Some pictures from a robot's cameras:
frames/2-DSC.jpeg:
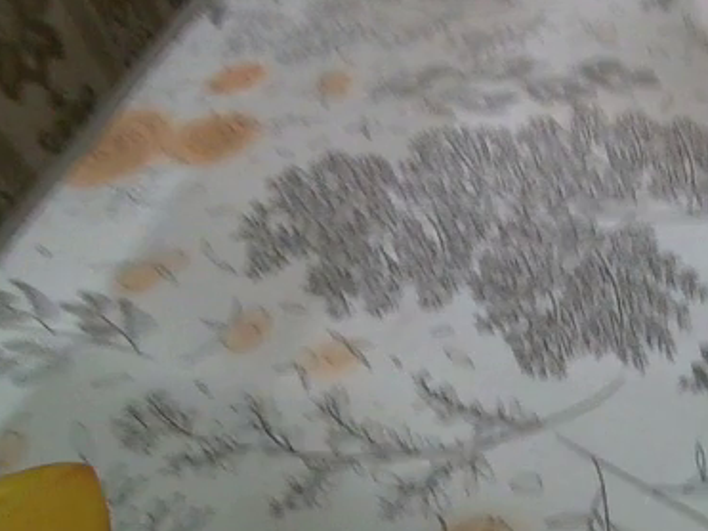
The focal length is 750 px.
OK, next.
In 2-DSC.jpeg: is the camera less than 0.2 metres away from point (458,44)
No
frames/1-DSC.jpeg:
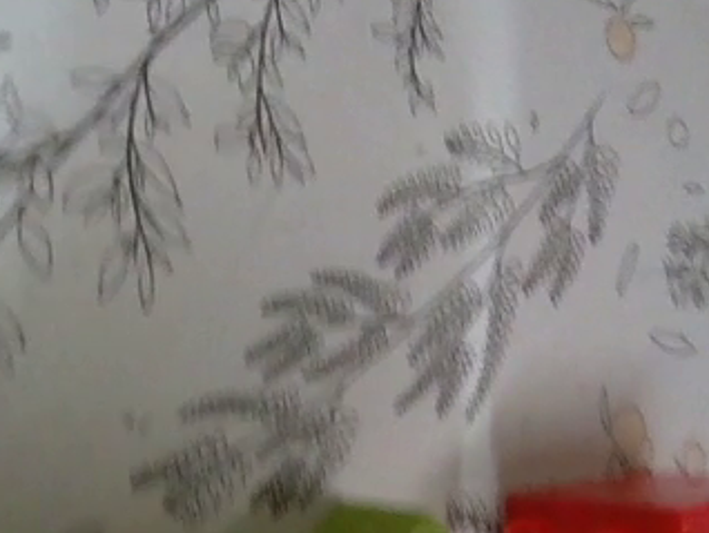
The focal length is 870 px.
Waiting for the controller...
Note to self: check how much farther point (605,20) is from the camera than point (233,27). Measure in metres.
Around 0.049 metres
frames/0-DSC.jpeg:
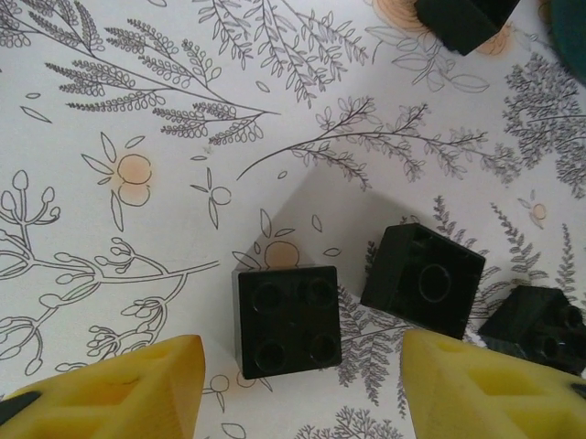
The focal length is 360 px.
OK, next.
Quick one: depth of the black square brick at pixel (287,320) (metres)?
Around 0.107 metres
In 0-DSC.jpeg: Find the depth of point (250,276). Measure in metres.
Around 0.106 metres
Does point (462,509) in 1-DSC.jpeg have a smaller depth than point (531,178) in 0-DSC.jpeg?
Yes
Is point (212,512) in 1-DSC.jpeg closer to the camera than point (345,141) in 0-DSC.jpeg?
Yes
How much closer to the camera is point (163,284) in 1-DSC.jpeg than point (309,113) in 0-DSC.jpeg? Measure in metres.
0.028 metres
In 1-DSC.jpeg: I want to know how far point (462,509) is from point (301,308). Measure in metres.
Around 0.041 metres
